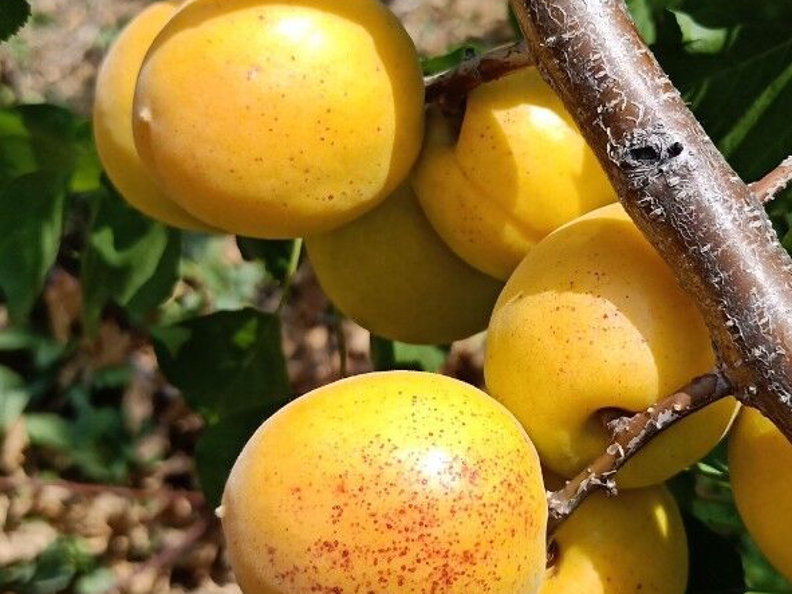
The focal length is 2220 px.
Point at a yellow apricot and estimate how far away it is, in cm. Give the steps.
Position in the image: (386, 519)
Edges: (224, 523), (544, 516)
Span in pixels = sqrt((544 - 224)**2 + (523 - 516)**2) = 320 px
Real span ~ 4.5 cm
Distance from the camera = focal length * real span / span in pixels = 2220 * 4.5 / 320 = 31.2 cm
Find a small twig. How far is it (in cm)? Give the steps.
Position in the image: (634, 440)
Edges: (548, 512), (722, 373)
Span in pixels = sqrt((722 - 548)**2 + (512 - 373)**2) = 223 px
Real span ~ 3.2 cm
Distance from the camera = focal length * real span / span in pixels = 2220 * 3.2 / 223 = 31.9 cm
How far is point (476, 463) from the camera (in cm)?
31.6
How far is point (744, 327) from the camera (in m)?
0.310
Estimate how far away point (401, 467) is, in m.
0.313
